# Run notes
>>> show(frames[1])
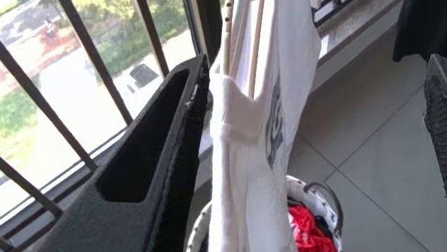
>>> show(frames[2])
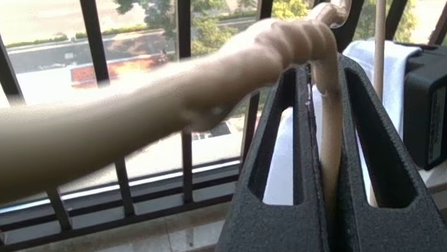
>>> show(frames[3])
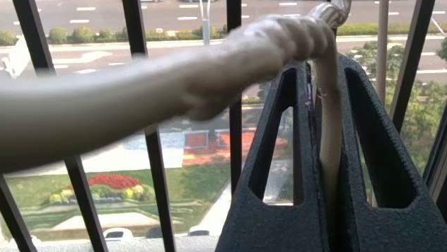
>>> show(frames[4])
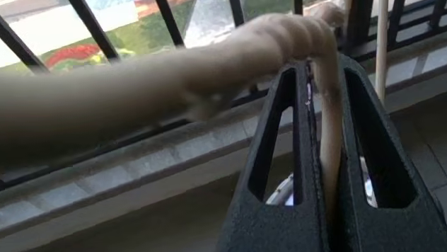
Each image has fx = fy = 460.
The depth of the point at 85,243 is 115 centimetres.
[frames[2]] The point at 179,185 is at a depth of 89 centimetres.
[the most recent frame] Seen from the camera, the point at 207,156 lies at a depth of 99 centimetres.
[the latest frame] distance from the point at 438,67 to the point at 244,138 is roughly 49 centimetres
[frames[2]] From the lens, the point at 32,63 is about 63 centimetres away.
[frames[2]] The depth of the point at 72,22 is 59 centimetres.
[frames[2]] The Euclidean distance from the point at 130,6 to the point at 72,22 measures 7 centimetres.
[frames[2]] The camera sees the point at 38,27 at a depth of 59 centimetres.
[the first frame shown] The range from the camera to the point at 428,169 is 139 centimetres.
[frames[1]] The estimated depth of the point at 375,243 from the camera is 131 centimetres.
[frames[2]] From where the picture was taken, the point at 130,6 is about 60 centimetres away.
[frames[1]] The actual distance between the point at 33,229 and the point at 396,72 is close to 117 centimetres.
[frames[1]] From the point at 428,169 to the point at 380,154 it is 16 centimetres.
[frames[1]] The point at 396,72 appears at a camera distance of 152 centimetres.
